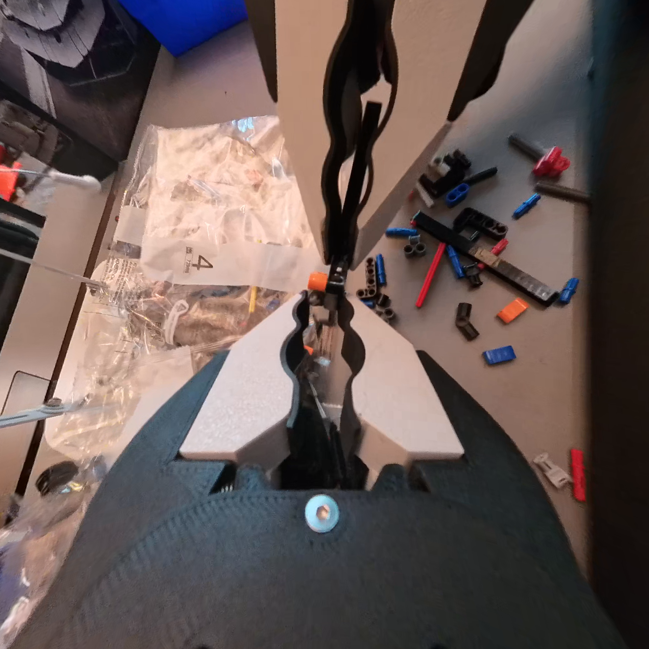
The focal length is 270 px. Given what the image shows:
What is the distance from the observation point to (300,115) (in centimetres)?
9.8

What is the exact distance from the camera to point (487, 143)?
0.19m

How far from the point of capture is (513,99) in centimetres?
19.3

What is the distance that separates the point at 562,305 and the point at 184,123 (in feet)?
1.45

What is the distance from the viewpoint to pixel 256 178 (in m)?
0.25

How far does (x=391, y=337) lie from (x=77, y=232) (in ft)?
1.65

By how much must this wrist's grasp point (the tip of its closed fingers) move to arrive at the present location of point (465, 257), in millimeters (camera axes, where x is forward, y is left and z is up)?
(33, -95, 30)

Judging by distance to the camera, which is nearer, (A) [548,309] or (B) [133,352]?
(A) [548,309]

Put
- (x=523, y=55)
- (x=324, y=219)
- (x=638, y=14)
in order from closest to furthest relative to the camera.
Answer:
1. (x=324, y=219)
2. (x=638, y=14)
3. (x=523, y=55)

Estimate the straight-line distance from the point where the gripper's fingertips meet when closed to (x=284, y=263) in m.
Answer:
0.09

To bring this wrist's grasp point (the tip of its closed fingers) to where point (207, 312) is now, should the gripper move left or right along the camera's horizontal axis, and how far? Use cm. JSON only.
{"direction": "left", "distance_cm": 9.3}

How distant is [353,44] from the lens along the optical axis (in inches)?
3.59

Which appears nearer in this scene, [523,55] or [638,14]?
[638,14]

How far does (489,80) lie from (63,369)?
467 millimetres

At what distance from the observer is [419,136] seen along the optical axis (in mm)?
91

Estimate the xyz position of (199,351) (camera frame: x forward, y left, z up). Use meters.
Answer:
(0.204, 0.094, -0.020)

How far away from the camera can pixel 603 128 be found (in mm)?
157

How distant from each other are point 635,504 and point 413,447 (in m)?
0.14

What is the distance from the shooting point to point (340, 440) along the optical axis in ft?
0.60

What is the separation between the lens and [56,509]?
0.25m

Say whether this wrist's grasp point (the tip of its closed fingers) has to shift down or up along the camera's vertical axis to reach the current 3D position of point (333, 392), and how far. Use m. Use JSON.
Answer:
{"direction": "down", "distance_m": 0.065}

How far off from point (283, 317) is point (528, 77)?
248 millimetres

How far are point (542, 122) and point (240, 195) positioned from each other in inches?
9.35

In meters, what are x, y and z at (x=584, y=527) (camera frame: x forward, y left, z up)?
(0.136, -0.130, -0.101)

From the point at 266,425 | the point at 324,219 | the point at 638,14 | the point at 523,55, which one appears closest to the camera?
the point at 266,425

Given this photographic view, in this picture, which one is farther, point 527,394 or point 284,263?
point 284,263

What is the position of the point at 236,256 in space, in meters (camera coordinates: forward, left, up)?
(0.235, 0.076, 0.058)
